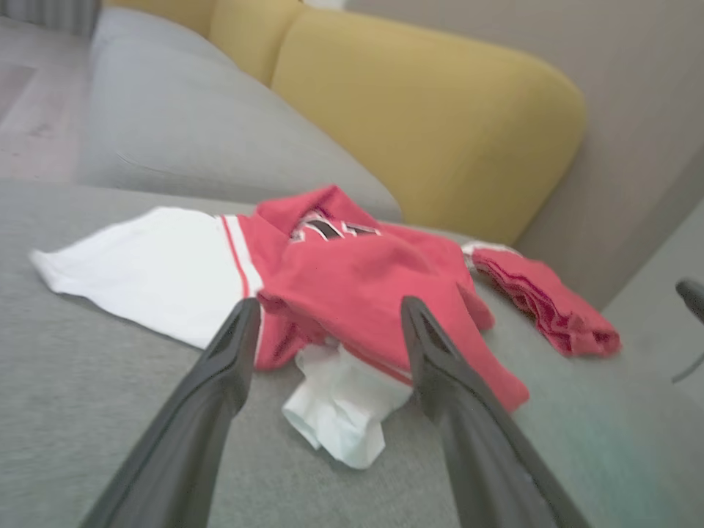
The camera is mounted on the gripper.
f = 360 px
[request] The spot at pixel (493, 301) is less than 30 centimeters from camera, true?
[reply] No.
[request] Checking: how far is the spot at pixel (666, 100) from my camera right now? In cm, please.
[reply] 72.0 centimeters.
[request] Distance from camera: which is greater, the spot at pixel (411, 148) or the spot at pixel (289, 446)?
[reply] The spot at pixel (411, 148).
